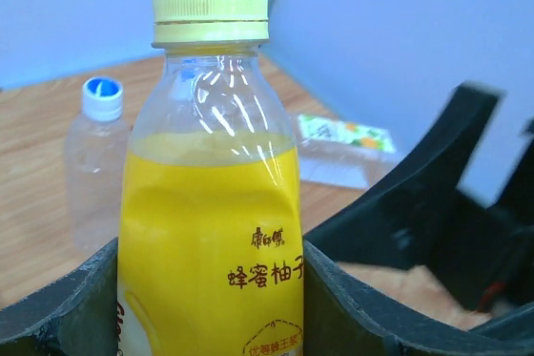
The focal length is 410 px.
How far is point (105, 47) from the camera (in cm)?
69.3
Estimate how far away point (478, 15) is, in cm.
60.0
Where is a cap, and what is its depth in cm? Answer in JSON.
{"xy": [211, 7], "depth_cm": 9.5}
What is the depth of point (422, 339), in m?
0.07
